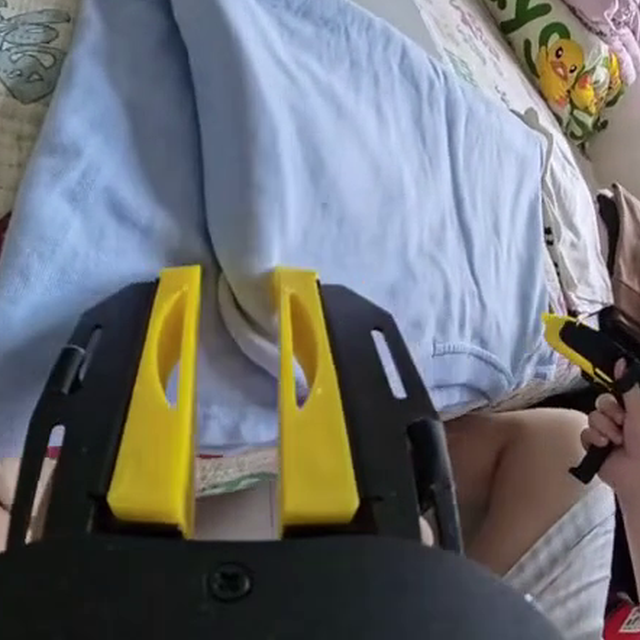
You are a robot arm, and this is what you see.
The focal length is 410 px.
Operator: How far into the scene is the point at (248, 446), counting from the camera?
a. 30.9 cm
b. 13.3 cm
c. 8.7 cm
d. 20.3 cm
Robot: d
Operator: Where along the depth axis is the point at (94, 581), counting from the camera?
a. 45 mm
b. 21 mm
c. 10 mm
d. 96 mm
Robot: a
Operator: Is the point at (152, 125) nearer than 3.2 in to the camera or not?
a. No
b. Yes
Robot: a
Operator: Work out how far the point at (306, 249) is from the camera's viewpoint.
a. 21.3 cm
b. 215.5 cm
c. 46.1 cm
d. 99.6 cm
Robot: a
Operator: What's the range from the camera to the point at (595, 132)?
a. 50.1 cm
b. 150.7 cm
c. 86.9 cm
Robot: b
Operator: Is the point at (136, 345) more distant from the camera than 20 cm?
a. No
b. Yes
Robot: a
